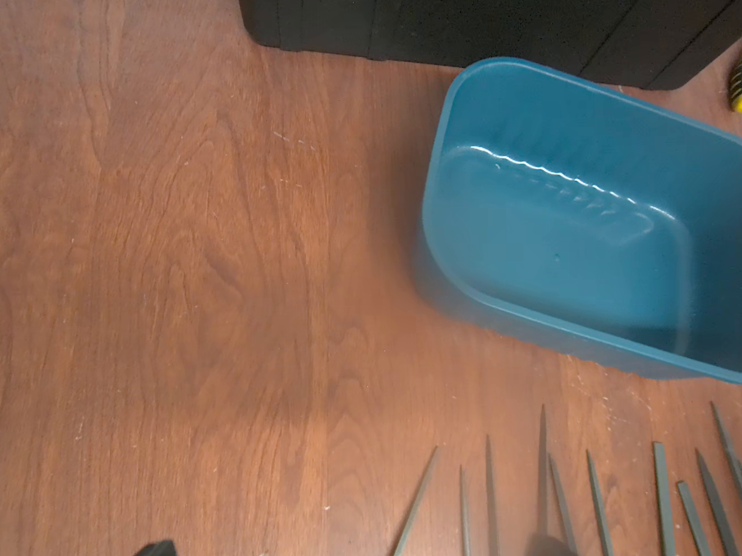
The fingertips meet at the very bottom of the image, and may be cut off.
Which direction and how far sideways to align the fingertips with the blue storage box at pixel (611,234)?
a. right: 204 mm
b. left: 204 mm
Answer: a.
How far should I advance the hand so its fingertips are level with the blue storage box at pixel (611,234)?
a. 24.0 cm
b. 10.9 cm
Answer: a.
